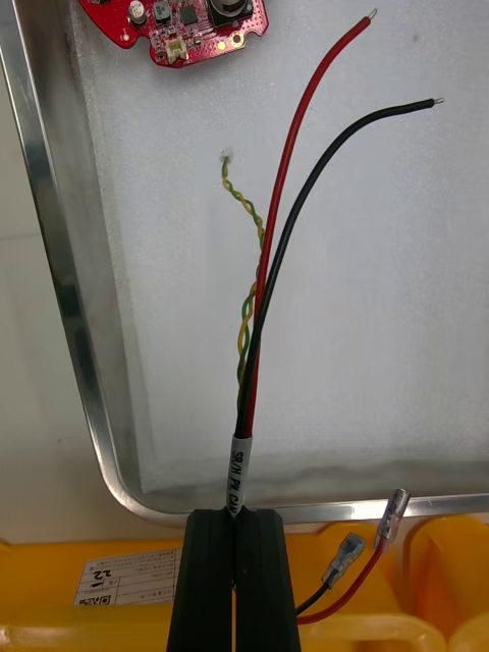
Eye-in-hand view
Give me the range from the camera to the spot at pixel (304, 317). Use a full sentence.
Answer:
The camera sees the spot at pixel (304, 317) at a depth of 20.7 cm.
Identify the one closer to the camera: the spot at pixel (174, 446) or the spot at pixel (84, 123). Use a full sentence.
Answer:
Weighing the spot at pixel (174, 446) against the spot at pixel (84, 123) for camera distance, the nearer is the spot at pixel (84, 123).
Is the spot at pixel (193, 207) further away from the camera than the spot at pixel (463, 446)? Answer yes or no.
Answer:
no
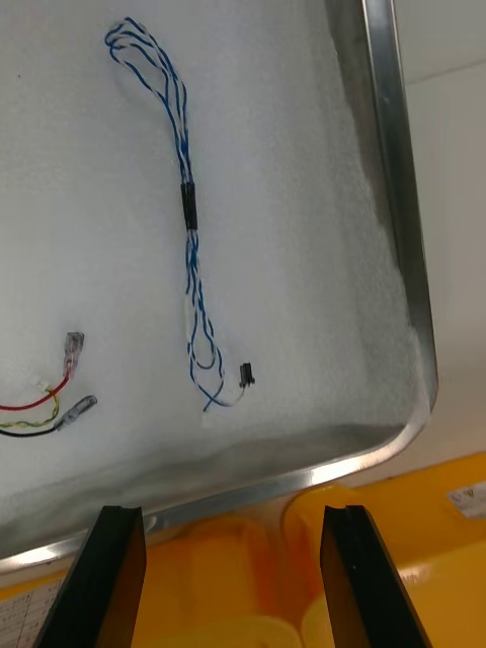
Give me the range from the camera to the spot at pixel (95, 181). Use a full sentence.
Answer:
The camera sees the spot at pixel (95, 181) at a depth of 16.7 cm.
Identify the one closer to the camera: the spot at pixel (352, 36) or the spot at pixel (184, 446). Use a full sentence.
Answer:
Weighing the spot at pixel (352, 36) against the spot at pixel (184, 446) for camera distance, the nearer is the spot at pixel (352, 36).
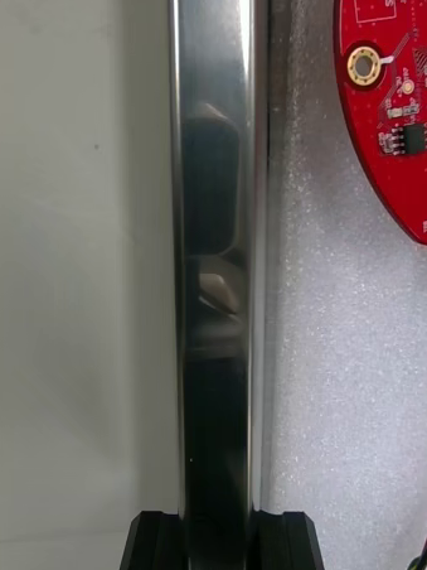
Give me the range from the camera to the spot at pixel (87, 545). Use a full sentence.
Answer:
The camera sees the spot at pixel (87, 545) at a depth of 11.9 cm.
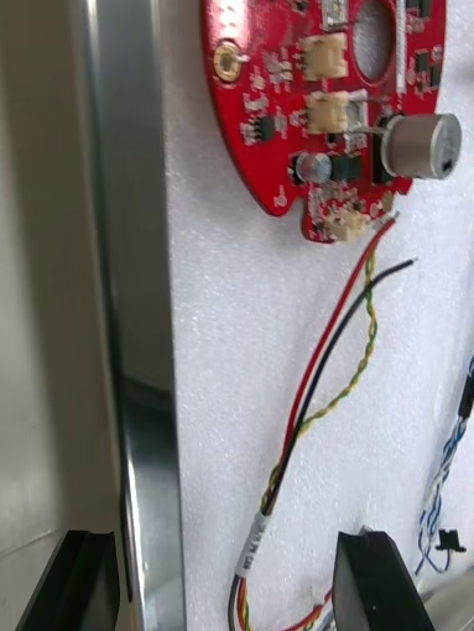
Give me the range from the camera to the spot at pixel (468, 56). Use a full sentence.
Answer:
The camera sees the spot at pixel (468, 56) at a depth of 18.2 cm.
